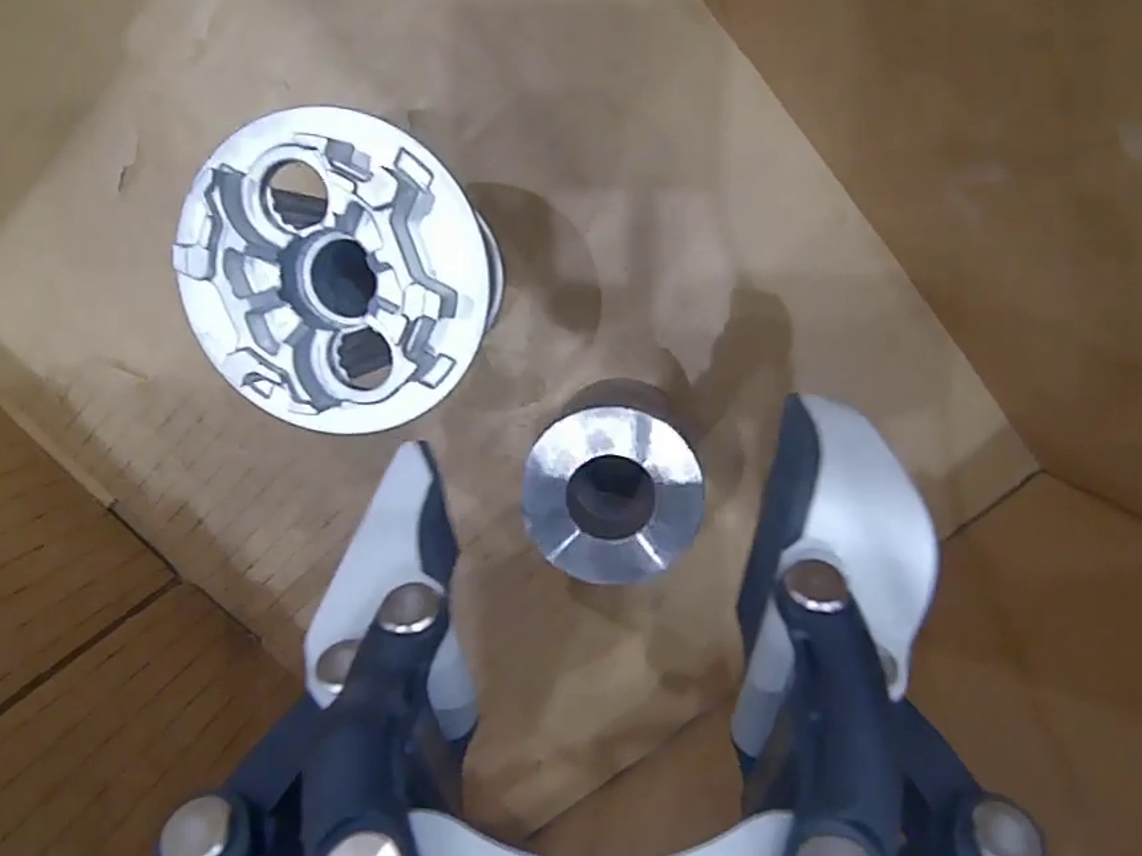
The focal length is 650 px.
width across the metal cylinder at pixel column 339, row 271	60 millimeters
